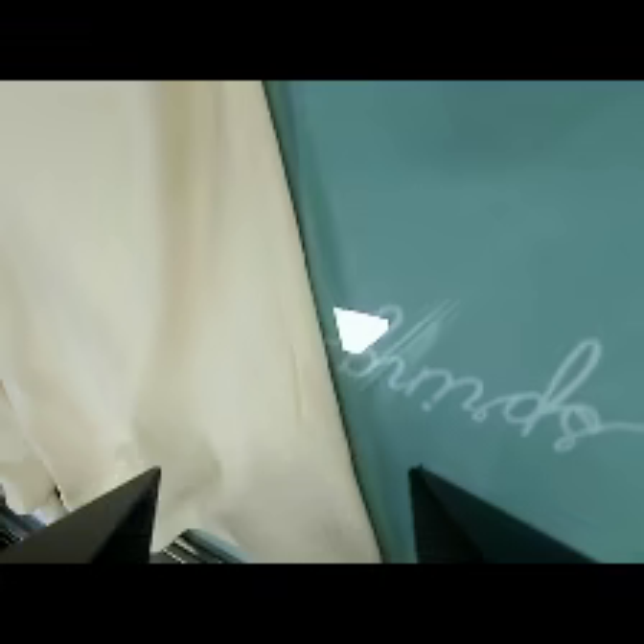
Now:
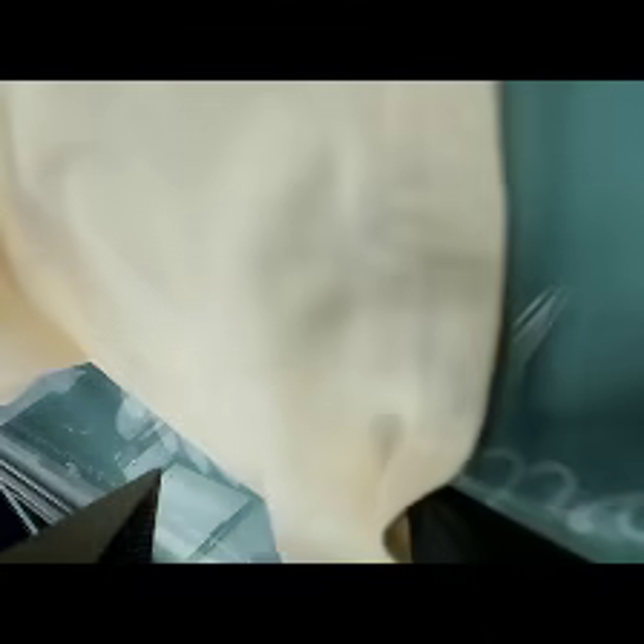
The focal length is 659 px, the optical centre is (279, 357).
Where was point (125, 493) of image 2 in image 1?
on the gripper
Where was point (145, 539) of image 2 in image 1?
on the gripper
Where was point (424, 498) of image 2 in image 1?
moved
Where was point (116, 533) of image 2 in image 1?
on the gripper
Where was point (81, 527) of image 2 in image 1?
on the gripper
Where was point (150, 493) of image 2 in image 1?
on the gripper
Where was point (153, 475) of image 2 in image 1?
on the gripper
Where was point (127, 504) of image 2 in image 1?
on the gripper
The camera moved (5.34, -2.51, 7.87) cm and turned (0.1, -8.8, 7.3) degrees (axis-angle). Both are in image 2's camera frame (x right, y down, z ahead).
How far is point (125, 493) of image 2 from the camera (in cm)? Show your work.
In image 1: it moves with the camera, so can't triangulate
Depth by eye ≈ 17.3 cm
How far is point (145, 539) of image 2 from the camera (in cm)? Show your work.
In image 1: it moves with the camera, so can't triangulate
Depth by eye ≈ 17.8 cm
